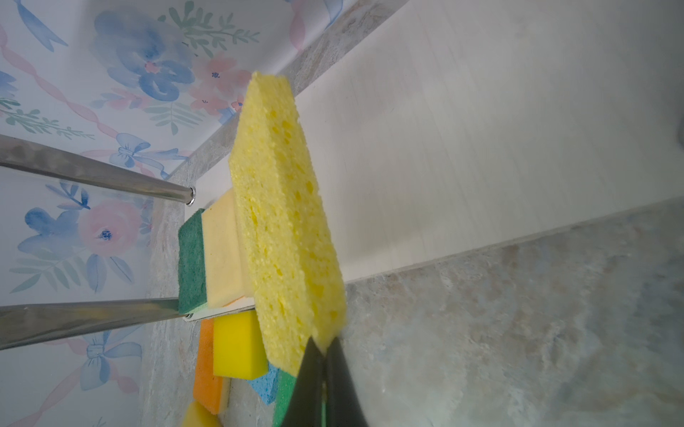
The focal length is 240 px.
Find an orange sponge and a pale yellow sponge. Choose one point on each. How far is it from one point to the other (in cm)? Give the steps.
Orange sponge: at (212, 387), depth ~ 34.7 cm
Pale yellow sponge: at (295, 276), depth ~ 9.0 cm
Gap in the image plane ~ 26.1 cm
Depth gap = 34.7 - 9.0 = 25.7 cm
Distance = sqrt(gap in the image plane**2 + depth gap**2) = sqrt(26.1**2 + 25.7**2) = 36.6 cm
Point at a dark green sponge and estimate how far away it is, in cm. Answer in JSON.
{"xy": [191, 254], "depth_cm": 31.7}
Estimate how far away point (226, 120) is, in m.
0.527
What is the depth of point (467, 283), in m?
0.200
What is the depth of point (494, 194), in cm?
14.4
